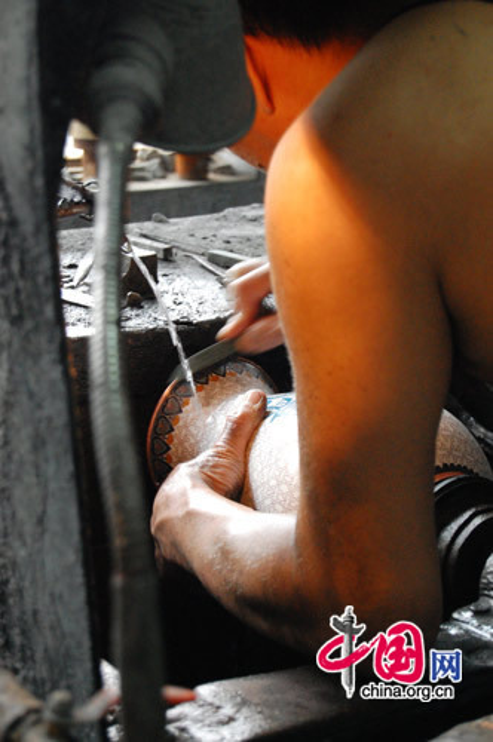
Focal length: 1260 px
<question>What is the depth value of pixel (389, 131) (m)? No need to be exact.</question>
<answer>about 1.04 m</answer>
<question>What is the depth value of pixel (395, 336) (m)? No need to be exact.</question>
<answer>about 1.07 m</answer>
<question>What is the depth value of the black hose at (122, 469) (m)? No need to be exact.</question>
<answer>about 0.84 m</answer>
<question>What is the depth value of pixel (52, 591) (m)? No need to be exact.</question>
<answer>about 0.98 m</answer>
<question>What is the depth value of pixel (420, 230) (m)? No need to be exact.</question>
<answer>about 1.06 m</answer>
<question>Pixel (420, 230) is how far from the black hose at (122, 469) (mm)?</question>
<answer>about 367 mm</answer>
